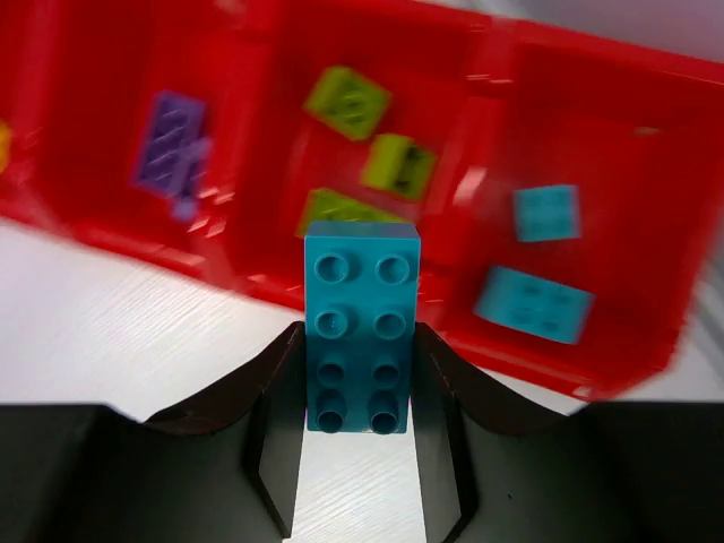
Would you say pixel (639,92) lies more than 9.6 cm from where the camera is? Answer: Yep.
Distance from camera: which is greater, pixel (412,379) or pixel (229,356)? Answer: Pixel (229,356).
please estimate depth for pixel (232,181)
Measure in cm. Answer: 23.0 cm.
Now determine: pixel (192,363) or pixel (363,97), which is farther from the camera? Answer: Pixel (192,363).
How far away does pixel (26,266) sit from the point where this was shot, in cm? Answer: 34.0 cm.
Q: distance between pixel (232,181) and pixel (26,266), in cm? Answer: 22.5 cm.
